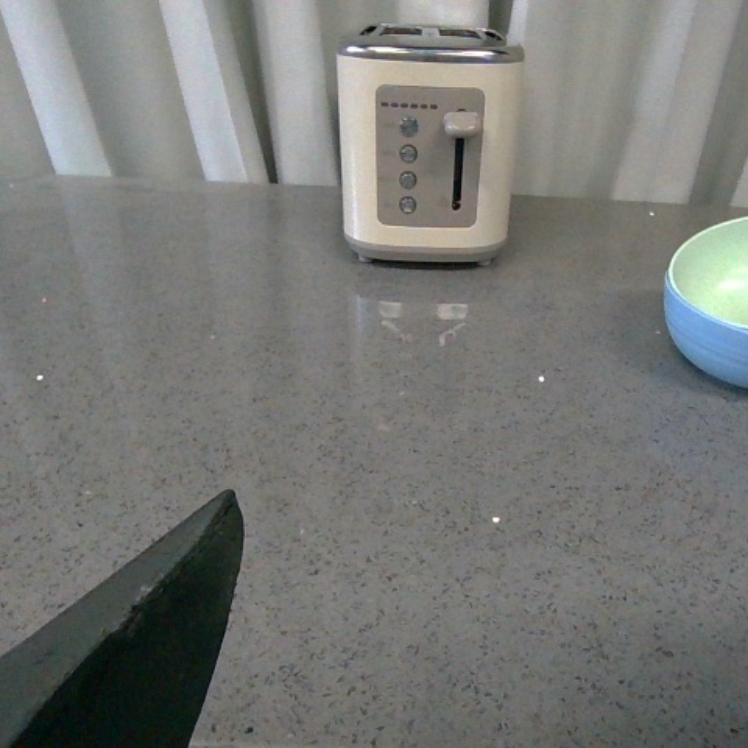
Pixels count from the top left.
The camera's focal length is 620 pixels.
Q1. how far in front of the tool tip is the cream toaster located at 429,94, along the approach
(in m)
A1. Roughly 0.443 m

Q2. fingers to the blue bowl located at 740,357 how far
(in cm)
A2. Roughly 32.3 cm

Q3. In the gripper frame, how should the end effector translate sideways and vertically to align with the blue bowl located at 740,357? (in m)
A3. Right by 0.174 m, down by 0.103 m

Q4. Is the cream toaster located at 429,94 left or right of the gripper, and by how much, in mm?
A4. Left by 14 mm

